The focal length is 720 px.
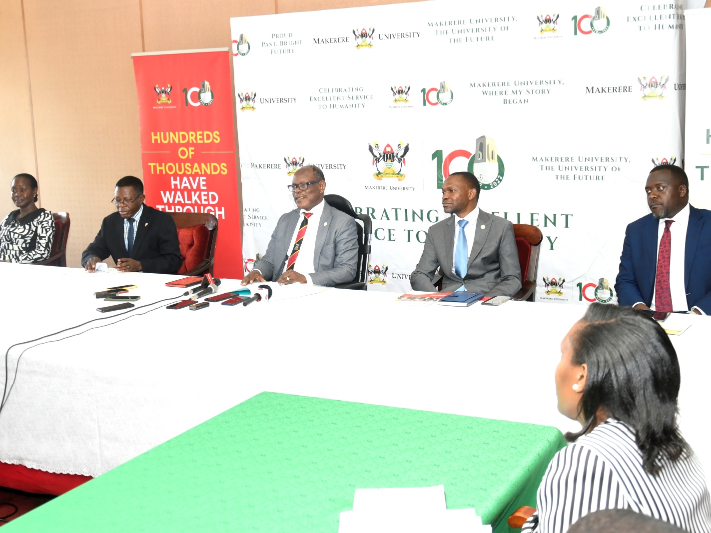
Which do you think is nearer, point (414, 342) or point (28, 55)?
point (414, 342)

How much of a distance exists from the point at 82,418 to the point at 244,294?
100cm

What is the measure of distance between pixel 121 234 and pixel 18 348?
2.12 m

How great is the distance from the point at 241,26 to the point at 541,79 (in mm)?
2314

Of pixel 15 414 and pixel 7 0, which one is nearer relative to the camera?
pixel 15 414

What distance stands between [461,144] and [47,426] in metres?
3.25

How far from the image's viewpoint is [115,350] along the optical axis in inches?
101

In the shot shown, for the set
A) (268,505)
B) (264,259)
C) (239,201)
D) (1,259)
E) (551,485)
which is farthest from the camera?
(239,201)

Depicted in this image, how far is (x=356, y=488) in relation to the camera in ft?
4.49

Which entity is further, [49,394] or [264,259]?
[264,259]

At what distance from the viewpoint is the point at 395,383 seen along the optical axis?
2.31 m

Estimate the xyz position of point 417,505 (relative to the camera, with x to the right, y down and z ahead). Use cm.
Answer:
(11, 42, 127)

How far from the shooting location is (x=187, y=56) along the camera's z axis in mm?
5866

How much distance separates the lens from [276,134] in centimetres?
548

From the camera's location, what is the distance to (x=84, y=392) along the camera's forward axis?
2500mm

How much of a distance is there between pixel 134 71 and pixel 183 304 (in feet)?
12.8

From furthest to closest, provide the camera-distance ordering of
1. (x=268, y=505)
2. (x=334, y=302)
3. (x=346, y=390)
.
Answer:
(x=334, y=302) → (x=346, y=390) → (x=268, y=505)

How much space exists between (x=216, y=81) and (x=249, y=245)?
1.35 m

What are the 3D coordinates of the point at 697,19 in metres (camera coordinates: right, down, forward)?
(1.93, -1.40, 4.05)

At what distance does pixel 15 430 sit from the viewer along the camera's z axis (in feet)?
8.63

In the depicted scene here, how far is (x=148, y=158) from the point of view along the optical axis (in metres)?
6.16

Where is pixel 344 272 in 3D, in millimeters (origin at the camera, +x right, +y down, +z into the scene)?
(-60, 33, 3974)

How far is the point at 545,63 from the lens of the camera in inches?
180
